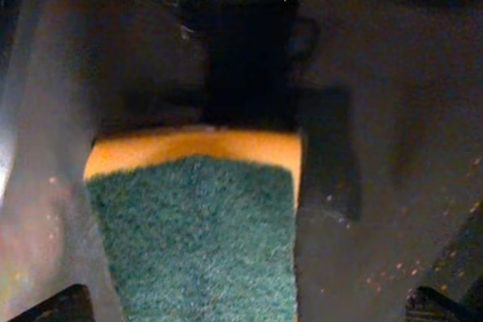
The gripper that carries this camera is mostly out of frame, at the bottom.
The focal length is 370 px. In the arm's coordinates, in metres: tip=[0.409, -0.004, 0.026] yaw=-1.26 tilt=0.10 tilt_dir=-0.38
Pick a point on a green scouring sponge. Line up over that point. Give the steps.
Green scouring sponge: pixel (195, 212)
Going straight down, the gripper lands at: (243, 241)
Gap right in the picture ≈ -0.013 m
Gap up in the picture ≈ 0.023 m
Picture right, in the arm's axes = (cos(yaw), sin(yaw)) = (cos(-1.26), sin(-1.26)) = (0.306, -0.952)
Picture up, in the arm's axes = (-sin(yaw), cos(yaw)) = (0.952, 0.306)
Move = gap right × picture right + gap up × picture up = -0.013 × (0.306, -0.952) + 0.023 × (0.952, 0.306) = (0.018, 0.019) m
New position = tip + move = (0.409, -0.004) + (0.018, 0.019) = (0.427, 0.015) m
Distance to move = √(0.018² + 0.019²) = 0.026 m
Lined up before moving (within 0.02 m)? 0.026 ≥ 0.02, so no
